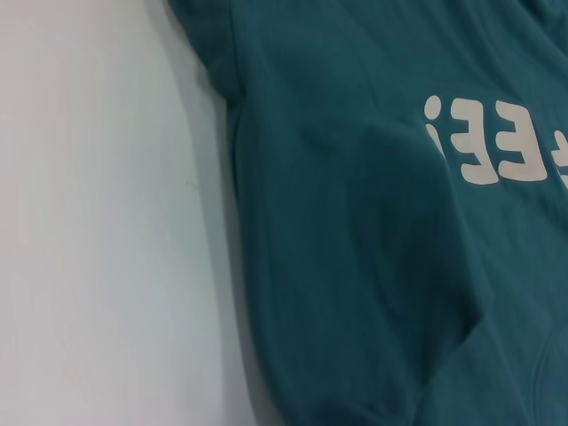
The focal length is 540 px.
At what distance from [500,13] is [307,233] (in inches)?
11.79

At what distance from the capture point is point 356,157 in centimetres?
24.8

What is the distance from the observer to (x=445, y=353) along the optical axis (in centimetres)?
22.9

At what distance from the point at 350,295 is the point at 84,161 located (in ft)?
0.374

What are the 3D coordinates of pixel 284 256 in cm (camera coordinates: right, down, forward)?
(0.2, 1.5, 21.0)

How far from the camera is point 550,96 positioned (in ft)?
1.357

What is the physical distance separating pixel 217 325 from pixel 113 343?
37mm

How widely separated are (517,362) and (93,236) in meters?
0.208

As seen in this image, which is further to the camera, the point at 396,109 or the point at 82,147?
the point at 396,109

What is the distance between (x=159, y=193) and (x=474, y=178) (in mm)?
196

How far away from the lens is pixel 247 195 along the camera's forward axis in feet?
0.701

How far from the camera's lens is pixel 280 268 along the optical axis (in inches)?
8.15

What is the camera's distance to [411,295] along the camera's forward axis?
0.233m

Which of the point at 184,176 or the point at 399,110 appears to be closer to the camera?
the point at 184,176

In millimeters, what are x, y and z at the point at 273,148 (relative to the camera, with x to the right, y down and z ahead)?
(-2, -28, 223)

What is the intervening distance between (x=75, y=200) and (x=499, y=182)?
24.8 centimetres

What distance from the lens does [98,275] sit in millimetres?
177

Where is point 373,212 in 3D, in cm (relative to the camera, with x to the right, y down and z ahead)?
(4.2, -0.2, 24.1)

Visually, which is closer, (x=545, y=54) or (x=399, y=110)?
(x=399, y=110)

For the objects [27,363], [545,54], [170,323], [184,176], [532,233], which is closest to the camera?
[27,363]

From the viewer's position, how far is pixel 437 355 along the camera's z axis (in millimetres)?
228

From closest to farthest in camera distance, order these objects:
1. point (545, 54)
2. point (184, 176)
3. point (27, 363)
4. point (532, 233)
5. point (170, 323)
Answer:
point (27, 363) < point (170, 323) < point (184, 176) < point (532, 233) < point (545, 54)

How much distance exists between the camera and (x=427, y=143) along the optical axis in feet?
0.854
